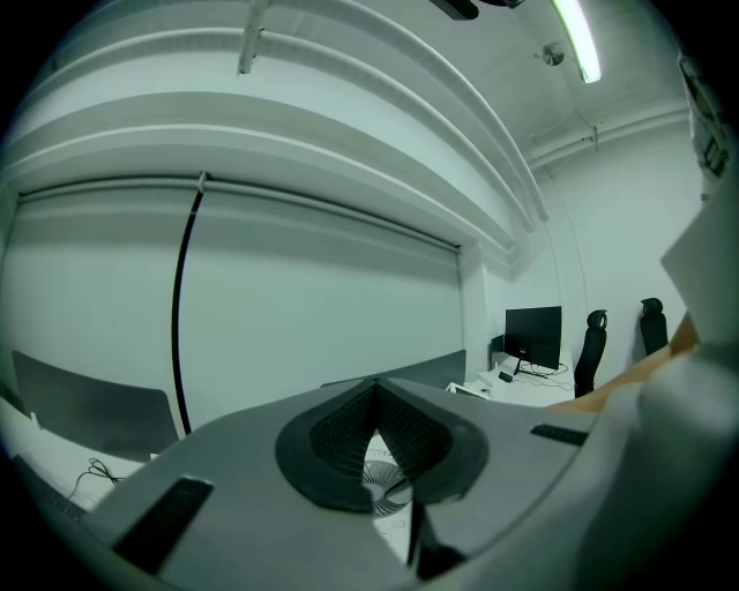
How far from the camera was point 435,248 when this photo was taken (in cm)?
125.2

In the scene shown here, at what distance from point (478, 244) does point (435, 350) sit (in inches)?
35.70

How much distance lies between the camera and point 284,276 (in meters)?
0.680

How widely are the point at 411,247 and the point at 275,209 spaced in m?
0.818

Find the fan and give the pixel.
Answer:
[381, 478]

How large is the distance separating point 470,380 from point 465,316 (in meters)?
0.505

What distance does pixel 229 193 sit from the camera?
57.5cm

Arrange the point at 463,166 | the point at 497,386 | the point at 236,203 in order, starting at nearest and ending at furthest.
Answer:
the point at 236,203
the point at 497,386
the point at 463,166

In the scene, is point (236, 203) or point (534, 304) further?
point (534, 304)

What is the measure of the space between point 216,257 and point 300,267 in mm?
348

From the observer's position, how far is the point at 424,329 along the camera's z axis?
3.501 feet

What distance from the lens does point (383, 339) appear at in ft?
2.938

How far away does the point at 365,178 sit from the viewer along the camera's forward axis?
0.715 m

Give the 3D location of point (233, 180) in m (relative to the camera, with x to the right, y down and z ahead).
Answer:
(-0.613, -0.507, 0.577)

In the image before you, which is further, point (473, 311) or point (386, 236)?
point (473, 311)

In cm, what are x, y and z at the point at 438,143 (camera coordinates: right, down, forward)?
(48.4, -108.4, 98.1)

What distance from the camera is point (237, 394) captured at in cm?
51.5

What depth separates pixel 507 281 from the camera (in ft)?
5.352
